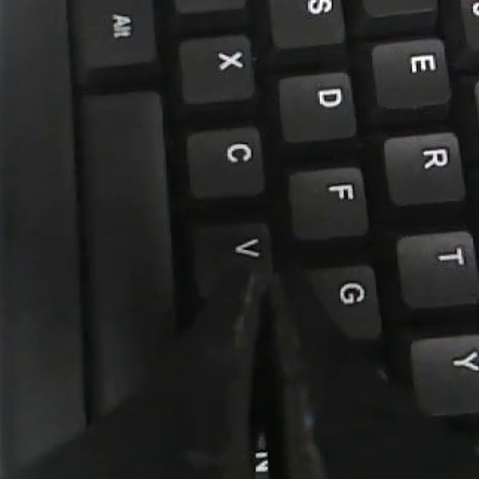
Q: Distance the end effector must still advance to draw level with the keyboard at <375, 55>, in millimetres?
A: 41 millimetres or so.
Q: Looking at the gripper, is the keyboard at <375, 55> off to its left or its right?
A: The answer is right.
